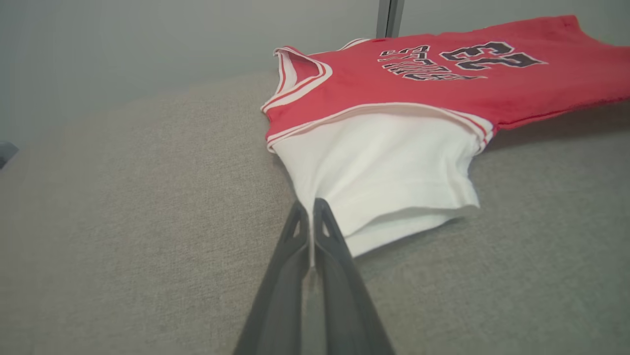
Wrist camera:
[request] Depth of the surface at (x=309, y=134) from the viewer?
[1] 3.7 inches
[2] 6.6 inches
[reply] [2] 6.6 inches
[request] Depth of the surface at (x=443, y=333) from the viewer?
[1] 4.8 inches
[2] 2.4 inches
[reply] [1] 4.8 inches
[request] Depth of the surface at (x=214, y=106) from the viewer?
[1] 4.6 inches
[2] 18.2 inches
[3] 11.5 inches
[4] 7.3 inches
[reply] [3] 11.5 inches
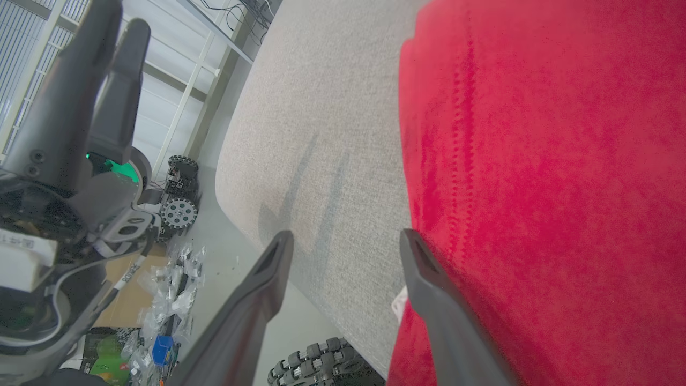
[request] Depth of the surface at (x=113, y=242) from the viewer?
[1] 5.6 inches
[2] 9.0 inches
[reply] [1] 5.6 inches
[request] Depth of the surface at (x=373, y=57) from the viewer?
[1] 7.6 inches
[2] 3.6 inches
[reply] [1] 7.6 inches
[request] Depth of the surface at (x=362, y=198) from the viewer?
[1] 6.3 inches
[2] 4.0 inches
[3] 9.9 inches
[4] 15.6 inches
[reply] [1] 6.3 inches
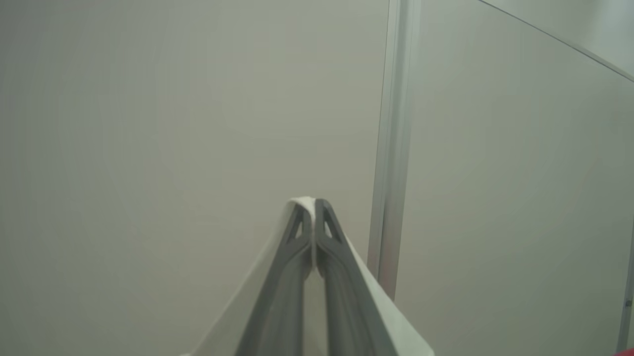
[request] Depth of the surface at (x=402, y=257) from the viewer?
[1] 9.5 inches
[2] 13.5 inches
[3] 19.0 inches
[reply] [3] 19.0 inches
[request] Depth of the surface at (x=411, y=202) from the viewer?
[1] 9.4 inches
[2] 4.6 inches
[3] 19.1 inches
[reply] [3] 19.1 inches
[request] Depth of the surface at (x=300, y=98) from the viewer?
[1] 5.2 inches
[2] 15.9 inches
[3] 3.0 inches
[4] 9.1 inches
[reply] [2] 15.9 inches
